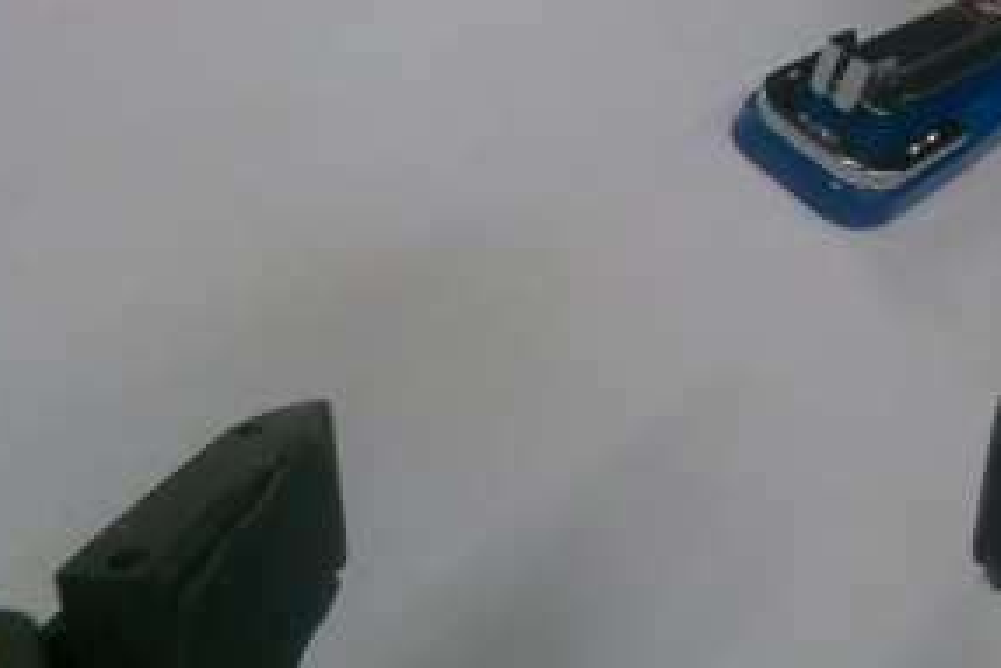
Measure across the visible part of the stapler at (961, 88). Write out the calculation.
Actual size ≈ 4.6 cm
Edges: (916, 19), (997, 142)
Apparent size = sqrt((997 - 916)^2 + (142 - 19)^2) = 147 px
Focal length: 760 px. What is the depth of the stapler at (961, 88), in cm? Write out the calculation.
Depth = focal length * actual size / apparent size = 760 * 4.6 / 147 = 23.8 cm
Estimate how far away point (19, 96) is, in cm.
21.2
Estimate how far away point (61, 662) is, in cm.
6.3
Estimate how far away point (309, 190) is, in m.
0.203
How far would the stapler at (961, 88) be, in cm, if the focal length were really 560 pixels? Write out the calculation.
Depth = focal length * actual size / apparent size = 560 * 4.6 / 147 = 17.5 cm
